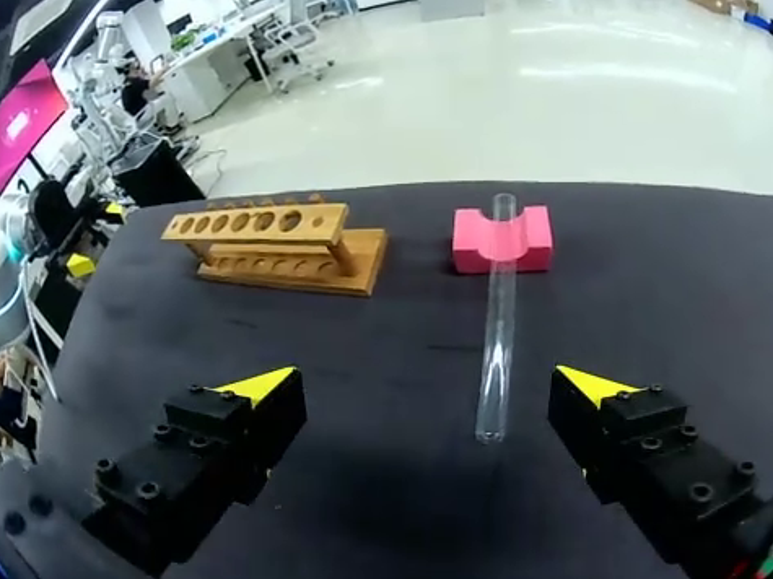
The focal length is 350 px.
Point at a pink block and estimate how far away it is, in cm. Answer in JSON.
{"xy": [484, 239], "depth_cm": 28.0}
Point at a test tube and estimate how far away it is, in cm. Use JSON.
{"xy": [492, 417], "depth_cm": 22.2}
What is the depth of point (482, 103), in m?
1.908
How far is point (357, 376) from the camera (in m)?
0.259
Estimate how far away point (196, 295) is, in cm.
34.4
